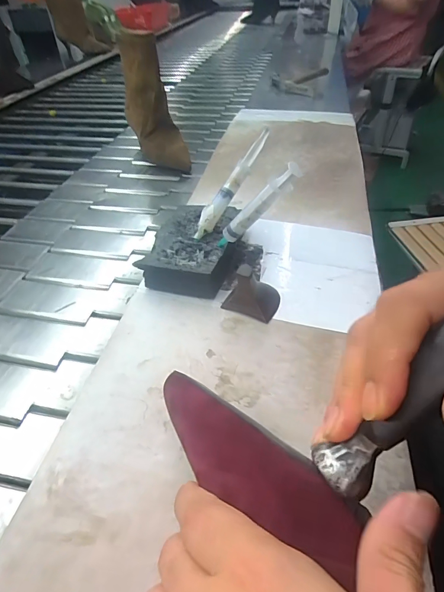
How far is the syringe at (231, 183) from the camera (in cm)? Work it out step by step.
Edge pixels: (265, 128), (195, 239)
Real size: about 14.2 cm
Size in the image = sqrt((265 - 195)^2 + (239 - 128)^2) = 131 px
Focal length: about 370 px
Distance from the camera = focal length * real size / size in the image = 370 * 14.2 / 131 = 40.1 cm
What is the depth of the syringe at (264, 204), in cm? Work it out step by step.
Edge pixels: (298, 166), (218, 245)
Real size: about 10.3 cm
Size in the image = sqrt((298 - 218)^2 + (245 - 166)^2) = 112 px
Distance from the camera = focal length * real size / size in the image = 370 * 10.3 / 112 = 34.0 cm
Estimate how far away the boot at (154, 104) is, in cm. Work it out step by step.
Edge pixels: (126, 30), (167, 168)
Real size: about 28.5 cm
Size in the image = sqrt((167 - 126)^2 + (168 - 30)^2) = 144 px
Distance from the camera = focal length * real size / size in the image = 370 * 28.5 / 144 = 73.2 cm
